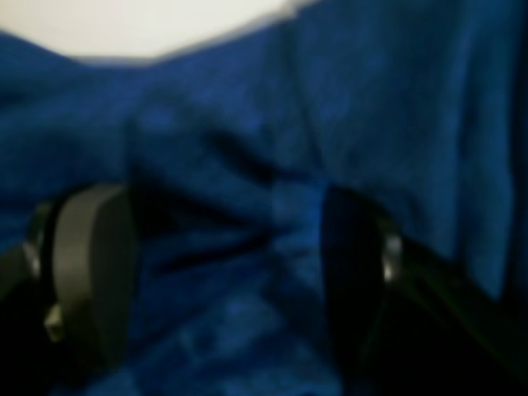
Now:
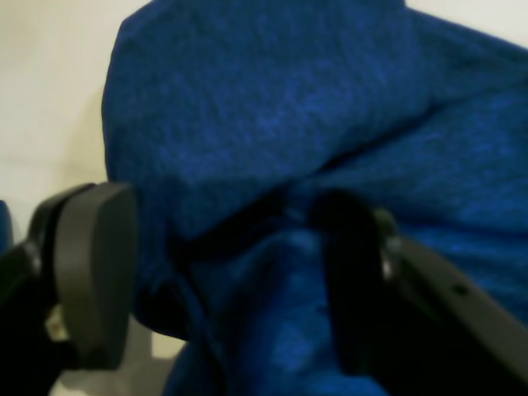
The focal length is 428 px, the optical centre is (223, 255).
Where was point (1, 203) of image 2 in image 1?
out of view
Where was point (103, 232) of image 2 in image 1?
on the gripper
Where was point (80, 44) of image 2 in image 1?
out of view
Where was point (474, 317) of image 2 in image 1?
on the gripper
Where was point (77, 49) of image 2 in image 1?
out of view
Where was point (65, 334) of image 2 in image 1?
on the gripper
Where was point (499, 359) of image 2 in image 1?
on the gripper
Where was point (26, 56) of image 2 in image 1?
out of view
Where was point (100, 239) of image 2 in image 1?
on the gripper
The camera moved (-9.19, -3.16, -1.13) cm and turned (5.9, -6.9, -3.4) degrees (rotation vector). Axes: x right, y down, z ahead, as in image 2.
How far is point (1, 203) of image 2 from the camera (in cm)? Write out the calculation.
Match in image 1: out of view, so can't triangulate
Estimated depth ~ 18.6 cm
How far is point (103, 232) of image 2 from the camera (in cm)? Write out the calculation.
Match in image 1: it moves with the camera, so can't triangulate
Estimated depth ~ 9.1 cm
